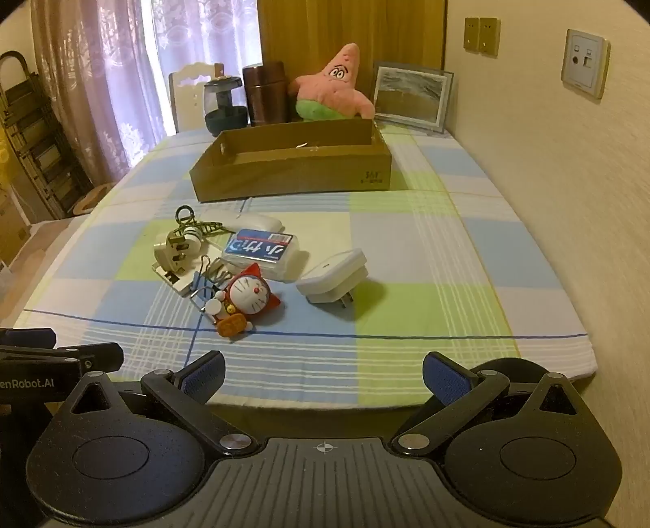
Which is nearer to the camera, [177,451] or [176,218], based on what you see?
[177,451]

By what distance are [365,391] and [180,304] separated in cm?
23.8

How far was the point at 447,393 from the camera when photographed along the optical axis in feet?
0.344

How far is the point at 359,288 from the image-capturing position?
34.3 centimetres

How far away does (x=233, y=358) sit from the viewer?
28.7 cm

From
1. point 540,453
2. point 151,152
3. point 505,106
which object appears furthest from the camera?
point 151,152

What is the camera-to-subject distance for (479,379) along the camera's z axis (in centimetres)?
8.9

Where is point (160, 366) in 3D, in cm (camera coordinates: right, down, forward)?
(-17.4, 9.0, 28.0)

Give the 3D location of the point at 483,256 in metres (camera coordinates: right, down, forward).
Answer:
(0.214, -0.034, 0.370)

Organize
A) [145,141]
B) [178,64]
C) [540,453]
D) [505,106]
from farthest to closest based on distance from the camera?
[145,141] → [178,64] → [505,106] → [540,453]

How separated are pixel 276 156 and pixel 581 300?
0.612 meters

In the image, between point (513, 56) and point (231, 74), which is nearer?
point (513, 56)

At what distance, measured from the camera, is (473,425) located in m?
0.064

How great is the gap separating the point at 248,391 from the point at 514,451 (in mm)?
250

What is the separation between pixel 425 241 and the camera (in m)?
0.396

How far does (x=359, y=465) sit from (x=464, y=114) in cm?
76.9

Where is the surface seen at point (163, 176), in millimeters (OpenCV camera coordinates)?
(-368, -238, 593)

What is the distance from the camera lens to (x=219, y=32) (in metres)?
1.135

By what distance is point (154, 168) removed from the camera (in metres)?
0.634

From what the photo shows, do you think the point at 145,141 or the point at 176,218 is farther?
the point at 145,141

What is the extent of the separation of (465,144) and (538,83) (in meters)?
0.322

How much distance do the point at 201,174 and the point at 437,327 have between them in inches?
16.77

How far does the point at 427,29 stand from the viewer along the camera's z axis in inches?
22.51
